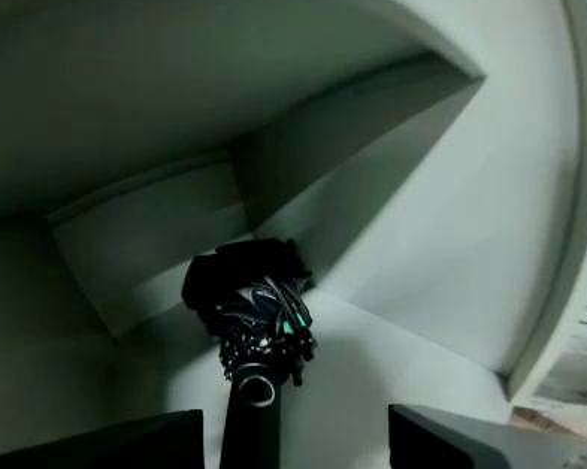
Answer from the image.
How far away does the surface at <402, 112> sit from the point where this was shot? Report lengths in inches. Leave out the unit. 5.7
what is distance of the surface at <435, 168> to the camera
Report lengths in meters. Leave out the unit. 0.139
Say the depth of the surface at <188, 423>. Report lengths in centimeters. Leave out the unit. 7.3
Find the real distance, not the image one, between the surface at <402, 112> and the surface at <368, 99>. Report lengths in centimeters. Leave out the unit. 3.0
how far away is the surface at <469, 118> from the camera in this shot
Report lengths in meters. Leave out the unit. 0.112
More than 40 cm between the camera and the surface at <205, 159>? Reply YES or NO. NO
